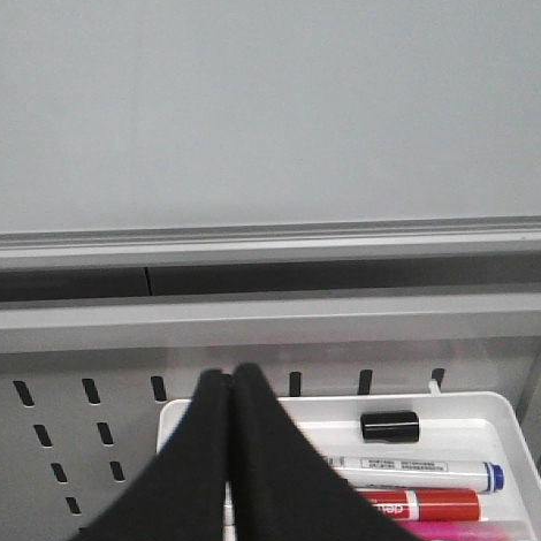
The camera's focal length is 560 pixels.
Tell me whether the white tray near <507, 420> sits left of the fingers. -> no
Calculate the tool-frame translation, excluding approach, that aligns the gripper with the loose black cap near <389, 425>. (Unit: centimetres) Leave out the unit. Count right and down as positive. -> 9.2, 13.6
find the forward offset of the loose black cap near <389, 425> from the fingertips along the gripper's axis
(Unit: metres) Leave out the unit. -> 0.173
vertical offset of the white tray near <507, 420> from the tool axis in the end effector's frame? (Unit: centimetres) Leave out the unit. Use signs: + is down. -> 12.5
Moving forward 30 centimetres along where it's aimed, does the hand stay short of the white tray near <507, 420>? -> no
